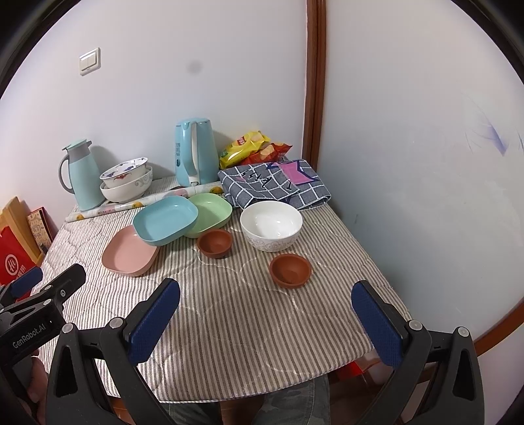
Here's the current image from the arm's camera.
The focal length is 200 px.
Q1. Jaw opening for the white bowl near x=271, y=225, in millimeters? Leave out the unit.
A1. 117

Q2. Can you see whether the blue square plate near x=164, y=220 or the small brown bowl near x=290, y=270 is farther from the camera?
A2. blue square plate

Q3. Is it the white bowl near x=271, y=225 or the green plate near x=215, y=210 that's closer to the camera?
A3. white bowl

